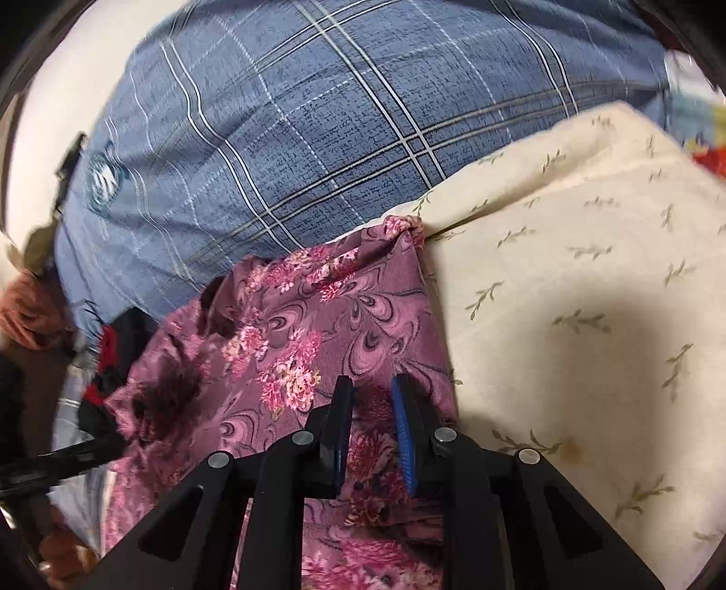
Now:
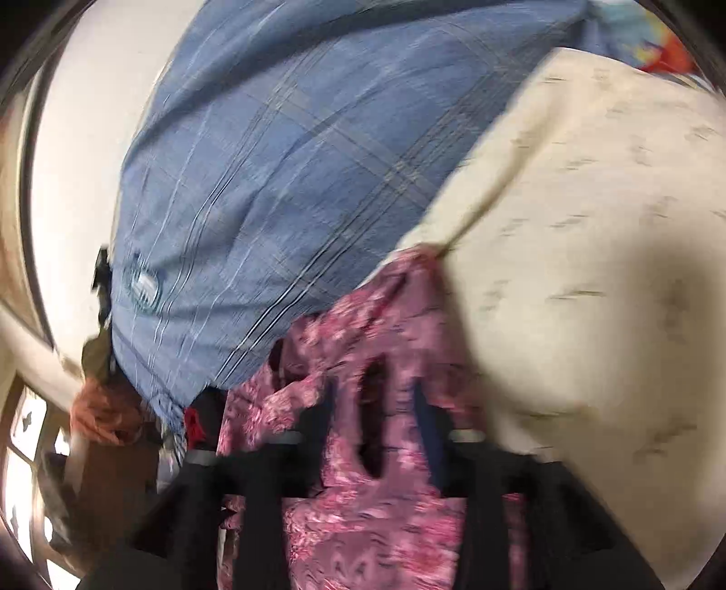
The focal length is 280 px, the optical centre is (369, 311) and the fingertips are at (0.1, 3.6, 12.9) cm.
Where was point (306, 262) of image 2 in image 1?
[279, 199]
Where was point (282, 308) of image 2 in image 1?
[235, 242]
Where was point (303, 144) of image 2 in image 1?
[331, 75]
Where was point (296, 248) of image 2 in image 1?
[274, 180]
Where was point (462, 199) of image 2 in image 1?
[473, 190]
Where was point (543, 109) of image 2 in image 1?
[588, 143]
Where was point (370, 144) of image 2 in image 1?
[400, 101]
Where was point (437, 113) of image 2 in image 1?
[479, 101]
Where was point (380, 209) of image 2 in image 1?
[382, 170]
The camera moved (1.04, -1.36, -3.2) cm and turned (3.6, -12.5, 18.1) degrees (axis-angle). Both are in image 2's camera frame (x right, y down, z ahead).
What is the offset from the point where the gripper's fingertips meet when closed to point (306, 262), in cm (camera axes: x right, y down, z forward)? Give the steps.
Same point in image 1: (279, 199)
Lens distortion: too large to triangulate
Estimated depth ≈ 28.3 cm
Right of the camera ≈ -6.5 cm
Down from the camera ≈ -5.1 cm
Offset = (right, down, depth) − fingertips = (-6.5, -5.1, 28.3) − (0.1, 3.6, 12.9) = (-6.6, -8.7, 15.4) cm
Between the fingers? no
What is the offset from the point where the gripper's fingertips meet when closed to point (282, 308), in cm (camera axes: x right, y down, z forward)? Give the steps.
Same point in image 1: (235, 242)
Lens distortion: too large to triangulate
Estimated depth ≈ 32.3 cm
Right of the camera ≈ -10.3 cm
Down from the camera ≈ -0.3 cm
Offset = (right, down, depth) − fingertips = (-10.3, -0.3, 32.3) − (0.1, 3.6, 12.9) = (-10.4, -3.9, 19.4) cm
Between the fingers? no
